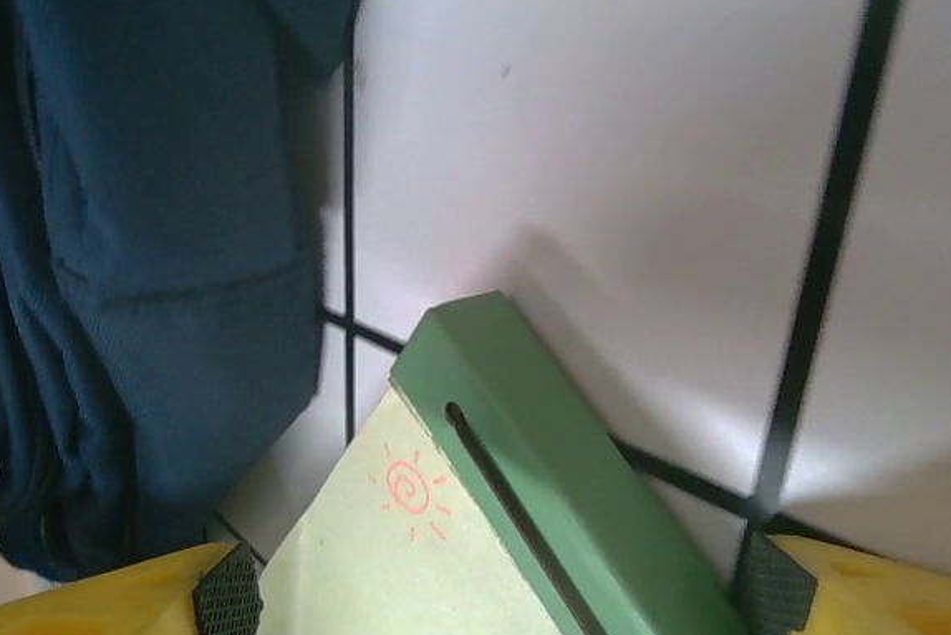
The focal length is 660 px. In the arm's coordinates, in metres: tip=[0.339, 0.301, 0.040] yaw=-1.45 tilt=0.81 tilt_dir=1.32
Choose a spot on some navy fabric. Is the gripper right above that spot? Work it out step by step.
Navy fabric: pixel (138, 244)
Going straight down, the gripper lands at: (531, 556)
Offset right in the picture ≈ -0.082 m
Offset up in the picture ≈ 0.045 m
Picture right, in the arm's axes = (cos(yaw), sin(yaw)) = (cos(-1.45), sin(-1.45)) = (0.121, -0.993)
Picture up, in the arm's axes = (-sin(yaw), cos(yaw)) = (0.993, 0.121)
Move = offset right × picture right + offset up × picture up = -0.082 × (0.121, -0.993) + 0.045 × (0.993, 0.121) = (0.035, 0.087) m
Goal = tip + move = (0.339, 0.301) + (0.035, 0.087) = (0.374, 0.388) m
Length of the move = √(0.035² + 0.087²) = 0.094 m
Lined up (within 0.02 m)? 0.094 ≥ 0.02, so no
